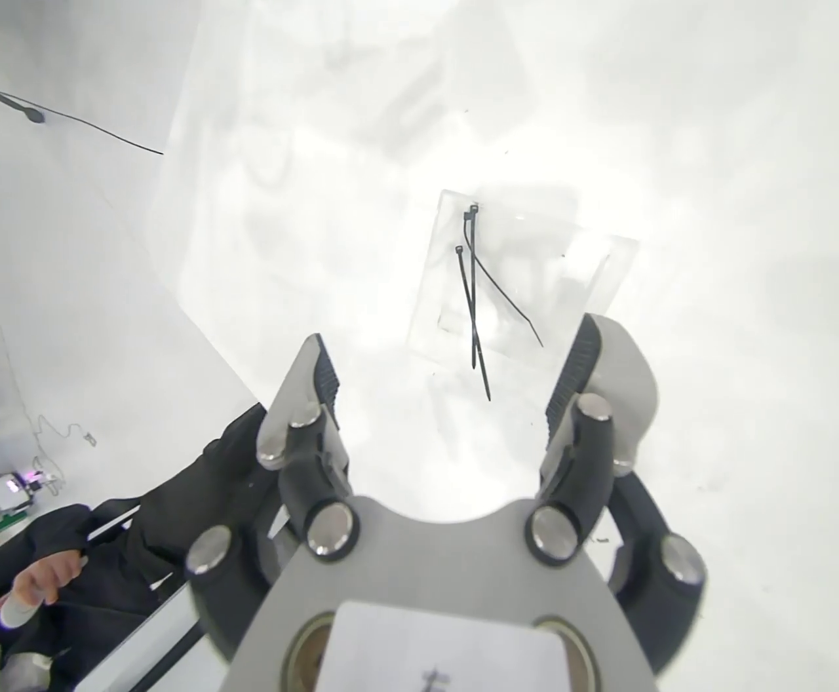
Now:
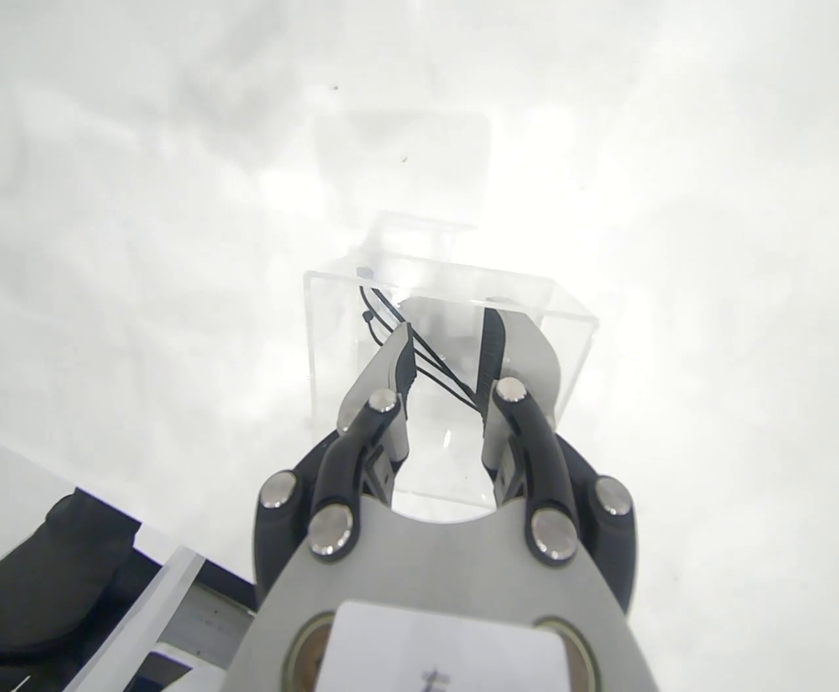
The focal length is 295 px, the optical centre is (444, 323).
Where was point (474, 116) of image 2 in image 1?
[559, 118]
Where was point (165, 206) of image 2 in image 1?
[353, 194]
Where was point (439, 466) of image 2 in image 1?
[509, 408]
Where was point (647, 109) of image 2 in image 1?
[702, 97]
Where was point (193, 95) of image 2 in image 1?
[382, 125]
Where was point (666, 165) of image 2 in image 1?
[722, 138]
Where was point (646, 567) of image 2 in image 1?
[727, 566]
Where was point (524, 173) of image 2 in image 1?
[596, 155]
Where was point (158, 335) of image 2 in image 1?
[329, 281]
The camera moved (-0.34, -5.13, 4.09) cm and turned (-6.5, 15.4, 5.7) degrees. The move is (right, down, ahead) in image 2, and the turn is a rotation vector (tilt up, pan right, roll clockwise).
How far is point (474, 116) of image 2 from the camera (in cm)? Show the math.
Same point in image 1: (559, 118)
Lens distortion: small
Without the rotation = (559, 118) rotated by (6.5, -15.4, -5.7) degrees = (458, 71)
Parallax in y = 71 - 116 = -45 px
Pixels from centre = 71 - 323 = -252 px
Depth = (focal length · move down - pixels from centre · move ahead) / parallax = (295 · (-5.13) - (-252) · 4.09) / (-45) = (-1513.35 - (-1030.68)) / (-45) = -482.67 / (-45) = 10.7 cm
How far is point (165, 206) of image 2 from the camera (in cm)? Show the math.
Same point in image 1: (353, 194)
Lens distortion: small
Without the rotation = (353, 194) rotated by (6.5, -15.4, -5.7) degrees = (228, 145)
Parallax in x = 228 - 165 = 63 px
Pixels from centre = 228 - 444 = -216 px
Depth = (focal length · move right - pixels from centre · move ahead) / parallax = (295 · (-0.34) - (-216) · 4.09) / 63 = (-100.3 - (-883.44)) / 63 = 783.14 / 63 = 12.4 cm
